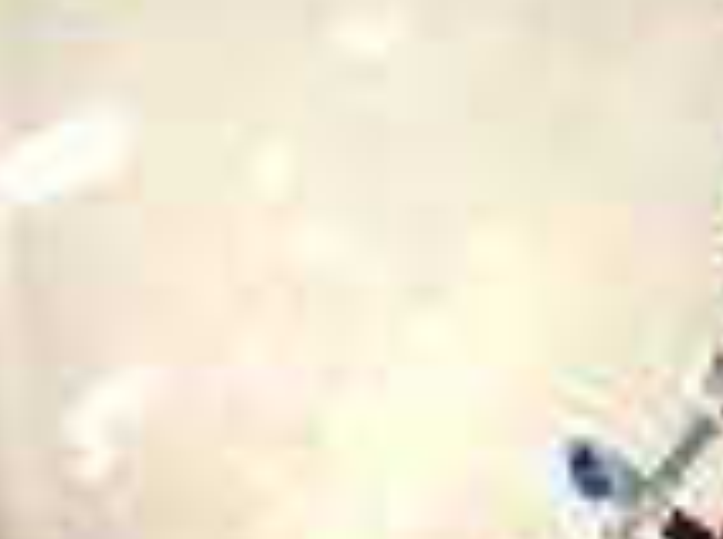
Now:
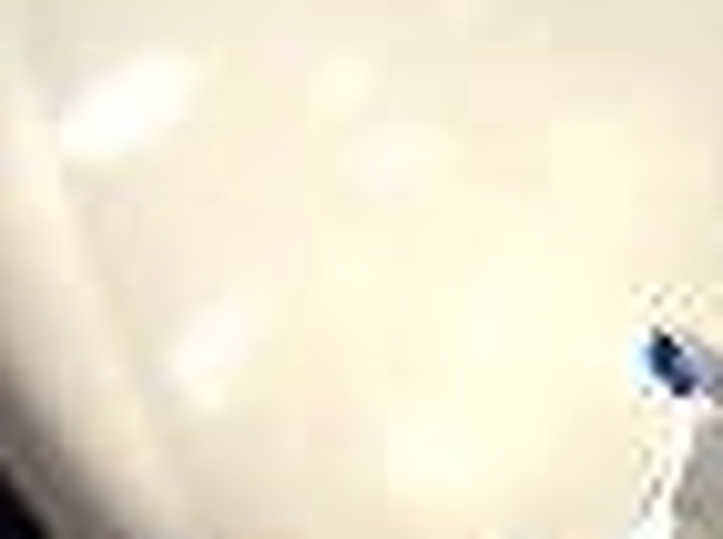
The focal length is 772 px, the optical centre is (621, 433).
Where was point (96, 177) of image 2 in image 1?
[30, 219]
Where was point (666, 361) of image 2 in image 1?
[581, 468]
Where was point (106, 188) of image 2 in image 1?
[38, 231]
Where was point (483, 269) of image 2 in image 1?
[413, 369]
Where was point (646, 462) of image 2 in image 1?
out of view
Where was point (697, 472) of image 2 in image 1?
out of view
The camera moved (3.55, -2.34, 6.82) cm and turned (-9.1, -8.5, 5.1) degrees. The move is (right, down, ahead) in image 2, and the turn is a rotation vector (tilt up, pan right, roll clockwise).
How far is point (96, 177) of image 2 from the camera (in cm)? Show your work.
Same point in image 1: (30, 219)
Lens distortion: too large to triangulate
Depth by eye ≈ 118.4 cm
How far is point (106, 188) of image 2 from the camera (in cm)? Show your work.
Same point in image 1: (38, 231)
Lens distortion: too large to triangulate
Depth by eye ≈ 119.2 cm
